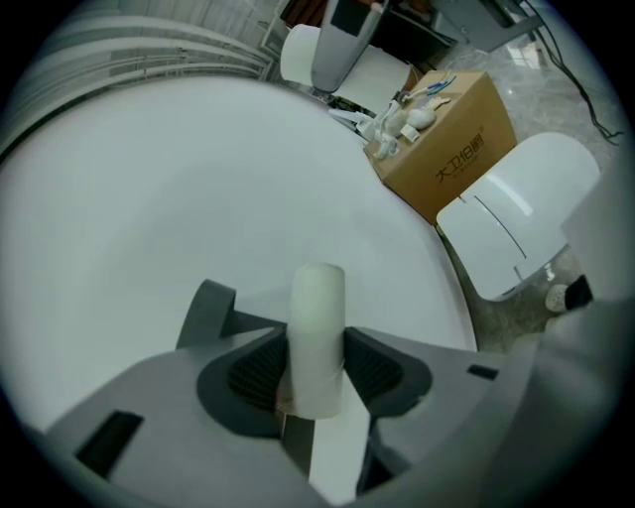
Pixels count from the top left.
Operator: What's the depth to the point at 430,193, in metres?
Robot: 0.653m
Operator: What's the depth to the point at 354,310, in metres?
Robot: 0.241m
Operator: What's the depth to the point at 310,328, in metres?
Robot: 0.094m
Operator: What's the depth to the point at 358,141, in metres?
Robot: 1.255m
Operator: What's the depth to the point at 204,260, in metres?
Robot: 0.166m
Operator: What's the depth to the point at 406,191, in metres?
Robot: 0.685m
